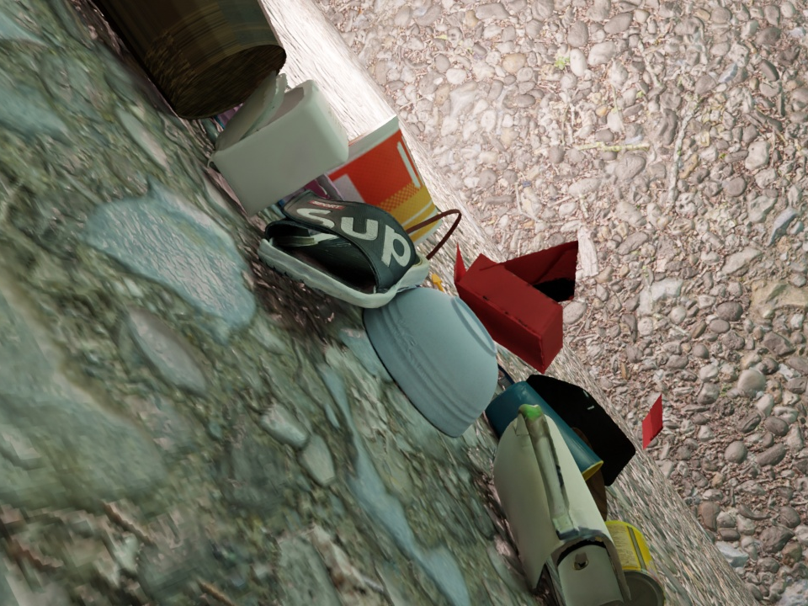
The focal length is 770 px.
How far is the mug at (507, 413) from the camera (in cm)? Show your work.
Edge pixels: (501, 392), (586, 479)
Physical size across the view ≈ 13.2 cm
Size in the image = √((586 − 501)² + (479 − 392)²) = 122 px
Depth = focal length × physical size / size in the image = 770 × 13.2 / 122 = 83.3 cm
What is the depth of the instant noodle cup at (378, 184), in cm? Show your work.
Edge pixels: (356, 139), (418, 244)
Physical size across the view ≈ 13.0 cm
Size in the image = √((418 − 356)² + (244 − 139)²) = 122 px
Depth = focal length × physical size / size in the image = 770 × 13.0 / 122 = 82.0 cm
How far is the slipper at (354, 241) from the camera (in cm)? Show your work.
Edge pixels: (272, 222), (422, 282)
Physical size across the view ≈ 13.0 cm
Size in the image = √((422 − 272)² + (282 − 222)²) = 162 px
Depth = focal length × physical size / size in the image = 770 × 13.0 / 162 = 61.8 cm
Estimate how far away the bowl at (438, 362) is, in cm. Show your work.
Edge pixels: (365, 309), (460, 435)
Physical size across the view ≈ 14.6 cm
Size in the image = √((460 − 365)² + (435 − 309)²) = 158 px
Depth = focal length × physical size / size in the image = 770 × 14.6 / 158 = 71.2 cm
